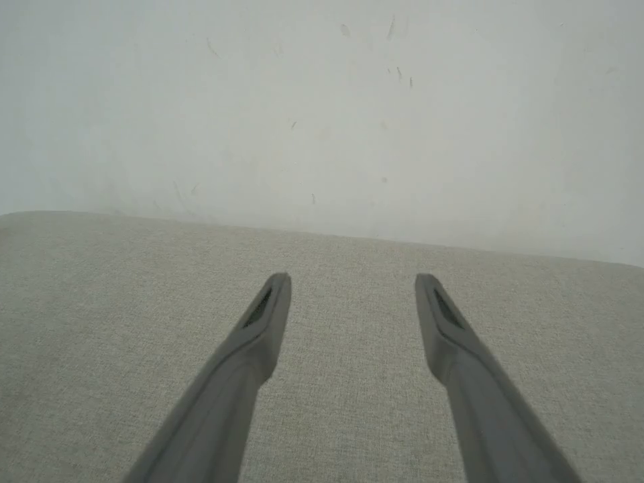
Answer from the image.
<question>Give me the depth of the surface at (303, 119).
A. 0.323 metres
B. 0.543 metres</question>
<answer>B</answer>
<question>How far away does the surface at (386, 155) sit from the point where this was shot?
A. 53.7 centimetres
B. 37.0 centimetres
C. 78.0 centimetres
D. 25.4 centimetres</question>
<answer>A</answer>
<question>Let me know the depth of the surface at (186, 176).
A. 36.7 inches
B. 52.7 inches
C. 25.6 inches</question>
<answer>C</answer>
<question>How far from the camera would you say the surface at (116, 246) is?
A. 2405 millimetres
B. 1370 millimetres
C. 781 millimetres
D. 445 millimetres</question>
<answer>D</answer>
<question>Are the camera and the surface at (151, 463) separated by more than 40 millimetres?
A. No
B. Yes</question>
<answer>B</answer>
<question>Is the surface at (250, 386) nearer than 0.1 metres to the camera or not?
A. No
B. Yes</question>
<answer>B</answer>
